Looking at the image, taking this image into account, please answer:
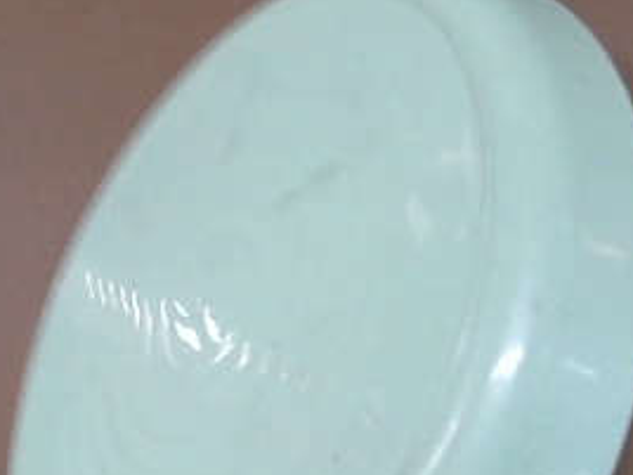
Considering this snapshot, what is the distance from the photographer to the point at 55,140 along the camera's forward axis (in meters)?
0.304

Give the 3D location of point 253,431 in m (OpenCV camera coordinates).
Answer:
(-0.011, 0.033, 0.154)

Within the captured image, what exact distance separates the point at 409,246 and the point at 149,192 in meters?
0.081

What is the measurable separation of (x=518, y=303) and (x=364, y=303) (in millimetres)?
28

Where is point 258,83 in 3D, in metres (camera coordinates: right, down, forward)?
(-0.012, -0.032, 0.189)

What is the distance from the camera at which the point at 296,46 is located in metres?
0.184

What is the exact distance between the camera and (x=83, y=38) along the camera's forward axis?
31.0 cm

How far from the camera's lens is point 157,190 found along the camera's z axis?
0.204 m

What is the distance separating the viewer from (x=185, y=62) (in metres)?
0.291

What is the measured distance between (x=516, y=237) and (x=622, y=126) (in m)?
0.031

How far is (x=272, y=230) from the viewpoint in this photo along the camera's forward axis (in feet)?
0.555

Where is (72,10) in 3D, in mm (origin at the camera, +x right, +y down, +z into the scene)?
(-84, -78, 315)

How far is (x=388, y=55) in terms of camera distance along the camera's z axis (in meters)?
0.163

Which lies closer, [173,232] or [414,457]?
[414,457]

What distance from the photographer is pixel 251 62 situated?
19.3 centimetres

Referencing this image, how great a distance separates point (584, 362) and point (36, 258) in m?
0.210

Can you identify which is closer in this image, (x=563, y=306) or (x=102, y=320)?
(x=563, y=306)

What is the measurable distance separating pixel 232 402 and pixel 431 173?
0.053 metres

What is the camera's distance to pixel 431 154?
0.484ft

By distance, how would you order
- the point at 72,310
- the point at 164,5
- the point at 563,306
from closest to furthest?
the point at 563,306
the point at 72,310
the point at 164,5

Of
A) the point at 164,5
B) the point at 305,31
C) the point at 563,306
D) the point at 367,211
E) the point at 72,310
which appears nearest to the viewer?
the point at 563,306

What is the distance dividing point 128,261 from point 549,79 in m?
0.101

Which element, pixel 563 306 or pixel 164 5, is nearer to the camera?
pixel 563 306
